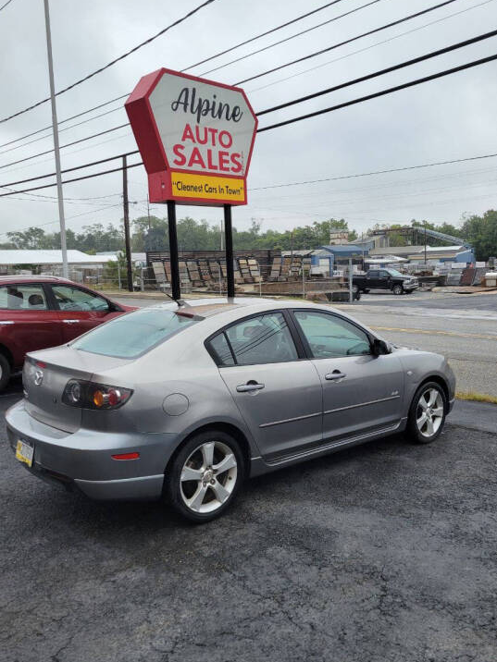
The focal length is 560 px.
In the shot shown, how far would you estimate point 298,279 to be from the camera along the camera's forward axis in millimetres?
33992

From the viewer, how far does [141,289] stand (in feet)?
130

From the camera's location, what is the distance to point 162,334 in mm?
3979

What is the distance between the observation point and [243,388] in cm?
385

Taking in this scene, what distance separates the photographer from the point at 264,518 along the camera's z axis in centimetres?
382

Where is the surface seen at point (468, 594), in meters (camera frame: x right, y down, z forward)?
(1.15, 1.38, 2.89)

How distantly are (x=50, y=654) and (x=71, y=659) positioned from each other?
12 centimetres

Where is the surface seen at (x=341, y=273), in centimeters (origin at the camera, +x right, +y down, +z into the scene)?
(663, -410, 3961)

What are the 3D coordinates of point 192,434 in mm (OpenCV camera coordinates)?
(-363, 664, 3599)

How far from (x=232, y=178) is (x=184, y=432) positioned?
6841 millimetres

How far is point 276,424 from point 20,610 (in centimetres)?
195

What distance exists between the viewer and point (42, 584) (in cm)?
308

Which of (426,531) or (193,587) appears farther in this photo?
(426,531)

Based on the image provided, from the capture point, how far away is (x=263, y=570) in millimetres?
3172

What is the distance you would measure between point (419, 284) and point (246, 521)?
39.4 m

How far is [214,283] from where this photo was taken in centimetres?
3715

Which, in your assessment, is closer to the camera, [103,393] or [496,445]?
[103,393]

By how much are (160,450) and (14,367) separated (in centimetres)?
500

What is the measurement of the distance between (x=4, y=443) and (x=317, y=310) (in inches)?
135

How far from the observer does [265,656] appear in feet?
8.09

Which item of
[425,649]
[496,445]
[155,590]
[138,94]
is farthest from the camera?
[138,94]

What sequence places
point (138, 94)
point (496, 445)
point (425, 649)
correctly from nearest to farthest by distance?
point (425, 649) < point (496, 445) < point (138, 94)

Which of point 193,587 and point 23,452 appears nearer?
point 193,587
